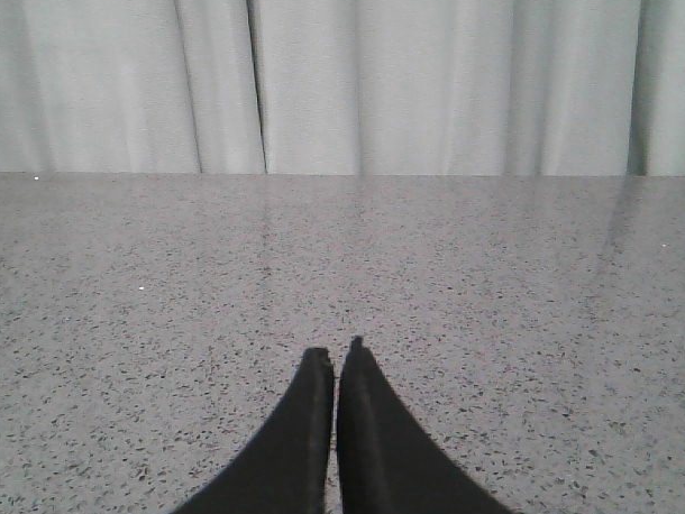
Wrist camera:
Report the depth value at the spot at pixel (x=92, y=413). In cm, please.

25.1 cm

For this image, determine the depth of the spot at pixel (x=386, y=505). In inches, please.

2.6 in

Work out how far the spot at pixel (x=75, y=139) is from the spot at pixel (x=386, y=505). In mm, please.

627 mm

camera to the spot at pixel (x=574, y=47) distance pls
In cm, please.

54.6 cm

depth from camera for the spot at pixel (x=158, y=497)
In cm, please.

21.0 cm

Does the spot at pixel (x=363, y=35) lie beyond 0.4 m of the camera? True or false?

true

